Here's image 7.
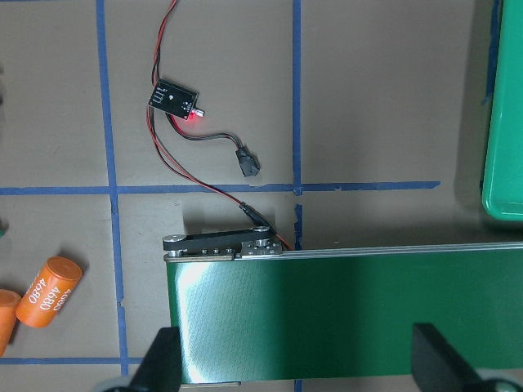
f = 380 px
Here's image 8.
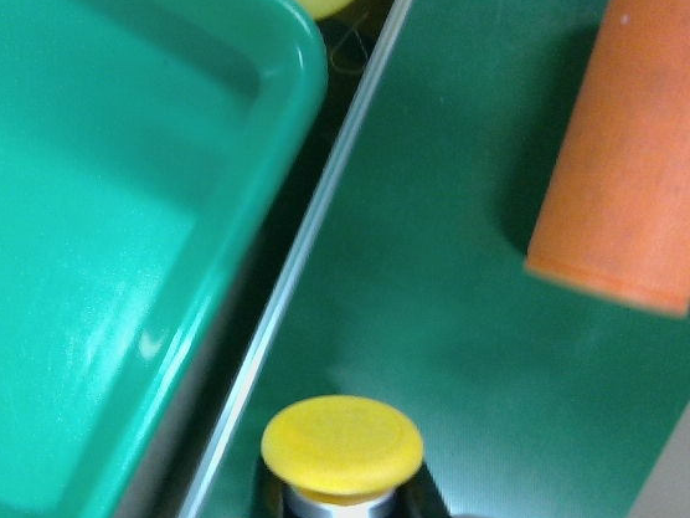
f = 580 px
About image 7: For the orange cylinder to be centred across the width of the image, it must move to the right.
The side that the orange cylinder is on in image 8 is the right.
